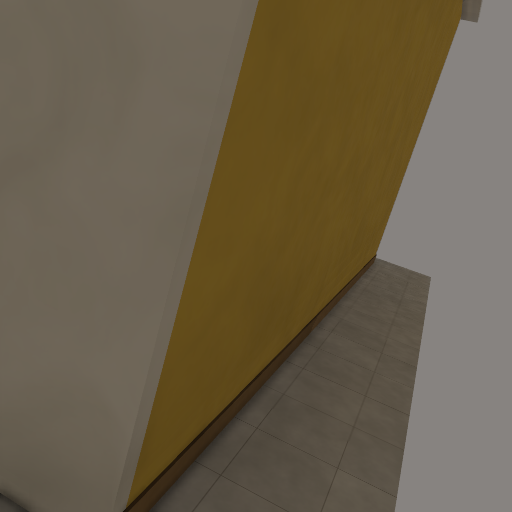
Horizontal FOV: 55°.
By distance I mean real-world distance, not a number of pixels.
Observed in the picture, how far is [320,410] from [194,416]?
0.762 meters

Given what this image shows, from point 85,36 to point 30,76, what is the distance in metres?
0.151

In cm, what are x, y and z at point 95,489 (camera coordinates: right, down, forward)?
(-34.6, 50.3, 106.0)

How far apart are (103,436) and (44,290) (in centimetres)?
33.1

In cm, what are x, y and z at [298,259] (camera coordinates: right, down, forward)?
(16.0, 1.3, 184.9)

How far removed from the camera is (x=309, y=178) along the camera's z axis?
1582 mm

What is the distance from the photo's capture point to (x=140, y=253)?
936mm

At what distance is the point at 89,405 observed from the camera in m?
1.033

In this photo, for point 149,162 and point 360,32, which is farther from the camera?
point 360,32

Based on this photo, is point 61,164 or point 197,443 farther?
point 197,443

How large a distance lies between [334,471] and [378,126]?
163.6cm

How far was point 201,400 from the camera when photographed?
53.33 inches

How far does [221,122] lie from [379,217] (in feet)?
11.181

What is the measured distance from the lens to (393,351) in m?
2.814

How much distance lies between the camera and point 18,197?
1.025 m

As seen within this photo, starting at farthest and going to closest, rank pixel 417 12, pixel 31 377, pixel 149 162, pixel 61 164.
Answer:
pixel 417 12
pixel 31 377
pixel 61 164
pixel 149 162

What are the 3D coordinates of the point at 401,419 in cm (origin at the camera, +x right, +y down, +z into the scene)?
(61.3, 68.9, 207.2)

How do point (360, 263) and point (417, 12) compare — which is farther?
point (360, 263)

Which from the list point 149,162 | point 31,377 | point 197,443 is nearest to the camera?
point 149,162

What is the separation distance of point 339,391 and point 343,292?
1.427m

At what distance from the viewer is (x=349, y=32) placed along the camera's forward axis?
142.0 centimetres

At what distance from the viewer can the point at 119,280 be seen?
0.962 m

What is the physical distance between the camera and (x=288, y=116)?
1196mm
